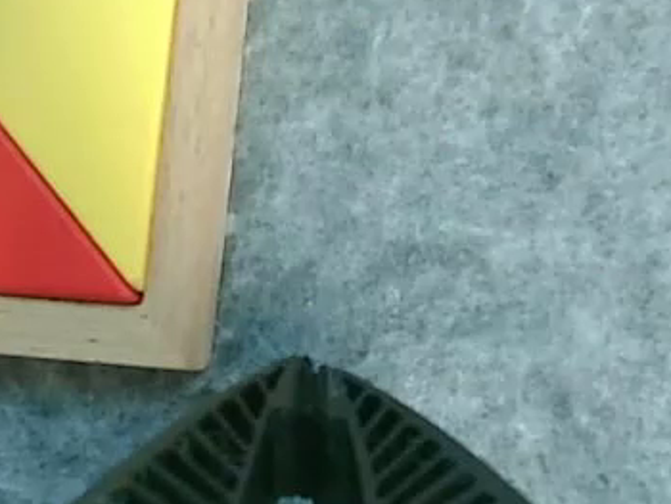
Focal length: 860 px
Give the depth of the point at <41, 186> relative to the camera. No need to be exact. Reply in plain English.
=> The point at <41, 186> lies at roughly 14 cm from the camera.
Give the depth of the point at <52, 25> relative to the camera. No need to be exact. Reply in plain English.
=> The point at <52, 25> lies at roughly 14 cm from the camera.
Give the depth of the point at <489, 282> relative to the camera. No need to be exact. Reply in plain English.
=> The point at <489, 282> lies at roughly 14 cm from the camera.
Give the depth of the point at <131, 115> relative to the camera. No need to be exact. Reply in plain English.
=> The point at <131, 115> lies at roughly 14 cm from the camera.
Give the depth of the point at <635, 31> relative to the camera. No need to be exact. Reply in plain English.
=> The point at <635, 31> lies at roughly 14 cm from the camera.
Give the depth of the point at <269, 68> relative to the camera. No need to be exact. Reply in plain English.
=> The point at <269, 68> lies at roughly 15 cm from the camera.
